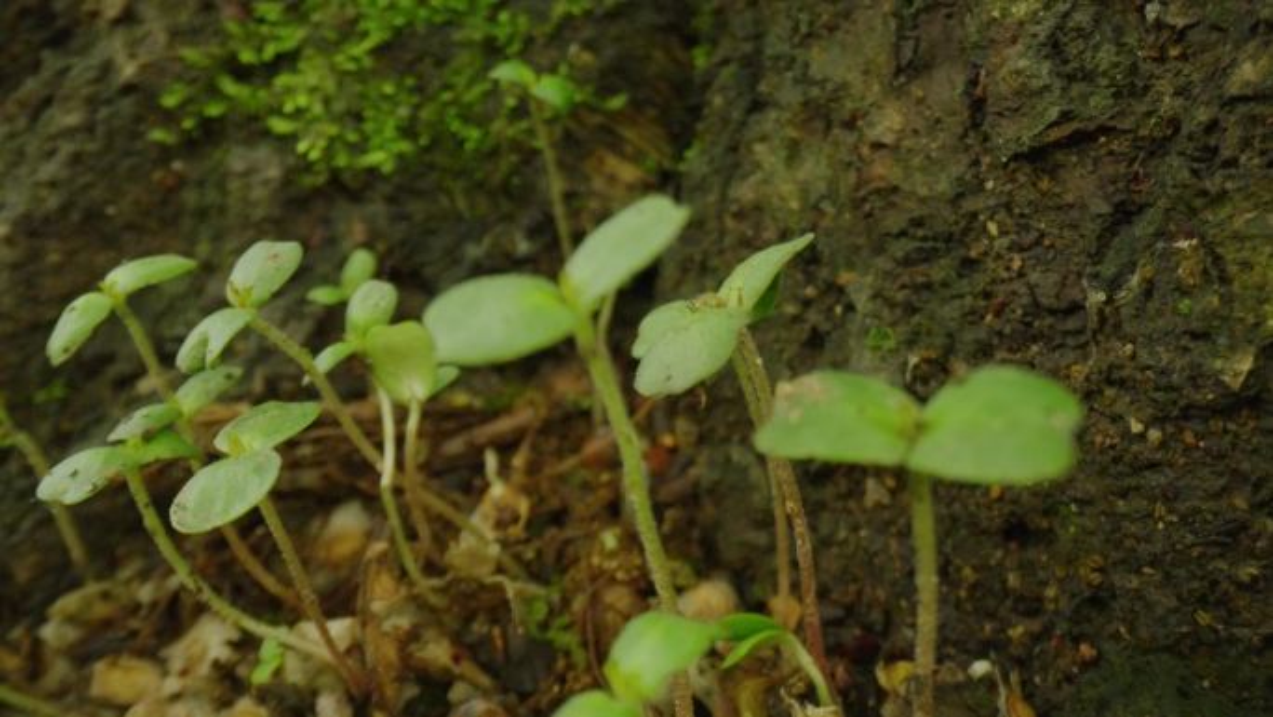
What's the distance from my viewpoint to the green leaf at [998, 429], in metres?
0.149 metres from the camera.
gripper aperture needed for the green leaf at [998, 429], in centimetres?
roughly 1.3 centimetres
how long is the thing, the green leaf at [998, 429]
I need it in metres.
About 0.018 metres, I think.
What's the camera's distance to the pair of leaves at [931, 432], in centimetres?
Looks like 15.3 centimetres.
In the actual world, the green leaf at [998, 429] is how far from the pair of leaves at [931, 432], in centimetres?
I'd say 0.8 centimetres.
